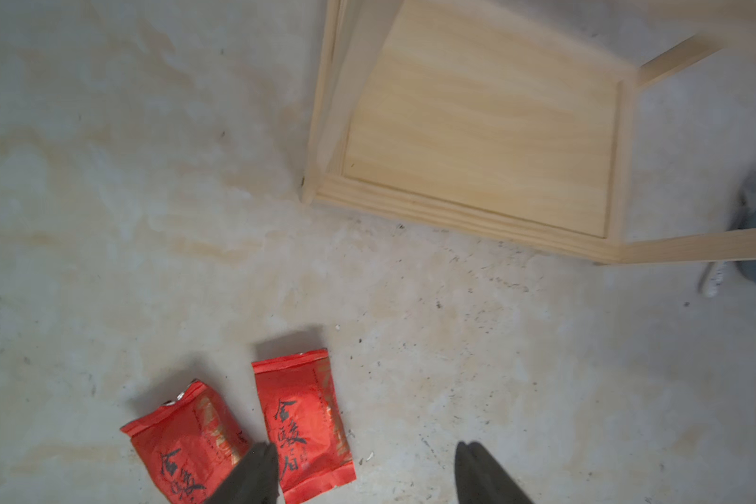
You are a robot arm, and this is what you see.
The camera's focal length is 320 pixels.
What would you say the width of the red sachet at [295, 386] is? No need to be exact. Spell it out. fifty-one millimetres
